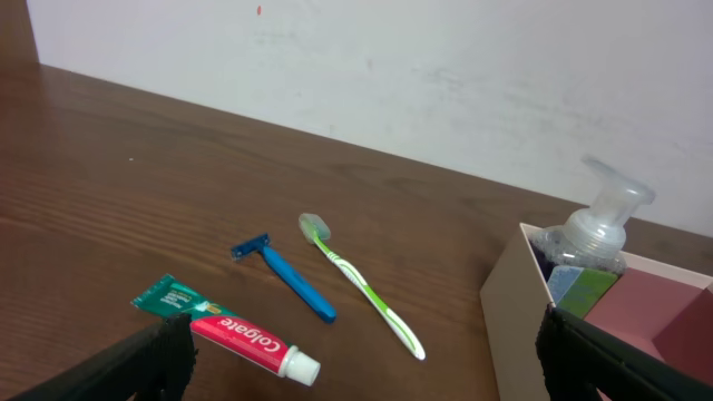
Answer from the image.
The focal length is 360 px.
Suppose the frame gets spun around a half turn. Would the toothpaste tube at pixel <169, 299> then be to the right or left of the soap bottle at pixel <580, 244>?
Answer: right
Seen from the wrist camera, if a straight sideways move brings the gripper against the green toothbrush at pixel <313, 226>, which side of the green toothbrush at pixel <313, 226>, right or left, gets touched?
Answer: right
Which of the toothpaste tube at pixel <169, 299> or the green toothbrush at pixel <313, 226> could be slid right, as the camera sees it, without getting any closer to the other?
Answer: the green toothbrush
If you scatter-plot the objects' pixel coordinates on matplotlib's default y-up axes without inverting them, which of the green toothbrush at pixel <313, 226> or the toothpaste tube at pixel <169, 299> is plotted lower?
Answer: the green toothbrush
Would a small rightward shift of the gripper, as seen by the wrist camera, take it away from or toward the soap bottle at pixel <580, 244>?
Answer: toward
